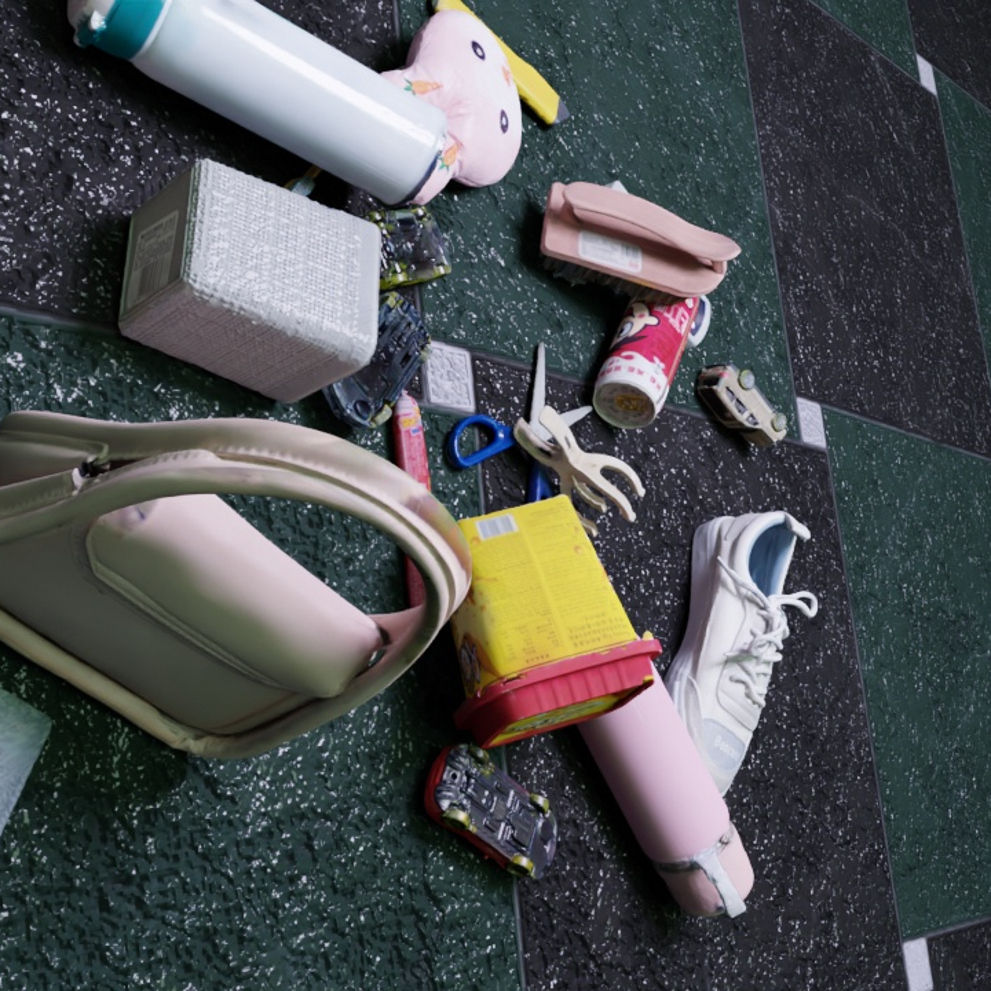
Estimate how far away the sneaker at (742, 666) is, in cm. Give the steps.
Opposite edges: (778, 510), (721, 793)
True size parallel to the image plane ≈ 21.8 cm
Size in the image = √((778 - 721)² + (793 - 510)²) = 289 px
Focal length ≈ 1260 px
Depth = focal length × true size / size in the image = 1260 × 21.8 / 289 = 95.0 cm
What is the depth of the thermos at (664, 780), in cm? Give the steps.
Opposite edges: (623, 705), (734, 916)
True size parallel to the image plane ≈ 16.0 cm
Size in the image = √((734 - 623)² + (916 - 705)²) = 238 px
Depth = focal length × true size / size in the image = 1260 × 16.0 / 238 = 84.7 cm
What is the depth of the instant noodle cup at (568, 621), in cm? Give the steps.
Opposite edges: (557, 495), (555, 729)
True size parallel to the image plane ≈ 14.1 cm
Size in the image = √((557 - 555)² + (729 - 495)²) = 234 px
Depth = focal length × true size / size in the image = 1260 × 14.1 / 234 = 75.9 cm
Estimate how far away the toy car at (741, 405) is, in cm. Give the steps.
Opposite edges: (711, 365), (771, 445)
True size parallel to the image plane ≈ 8.5 cm
Size in the image = √((771 - 711)² + (445 - 365)²) = 100 px
Depth = focal length × true size / size in the image = 1260 × 8.5 / 100 = 107.1 cm
